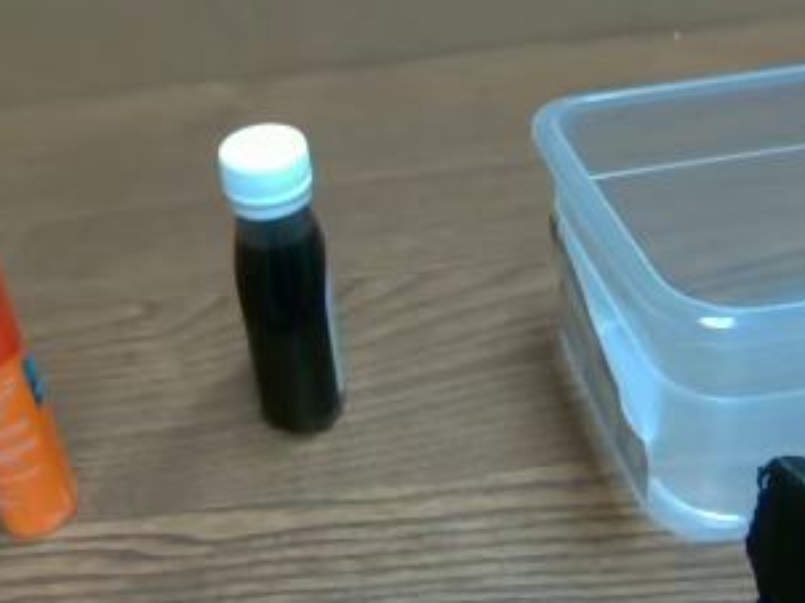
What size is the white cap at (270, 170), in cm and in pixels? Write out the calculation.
True size: about 2.9 cm
Edge pixels: (221, 179), (311, 164)
Size in the image = sqrt((311 - 221)^2 + (179 - 164)^2) = 91 px
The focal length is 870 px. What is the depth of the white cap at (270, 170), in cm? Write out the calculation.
Distance = focal length * true size / size in the image = 870 * 2.9 / 91 = 27.7 cm
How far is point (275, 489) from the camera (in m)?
0.300
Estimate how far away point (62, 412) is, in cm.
34.4
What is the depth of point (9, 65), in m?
0.611
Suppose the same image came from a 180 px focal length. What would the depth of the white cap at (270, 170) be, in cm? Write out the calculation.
Distance = focal length * true size / size in the image = 180 * 2.9 / 91 = 5.7 cm
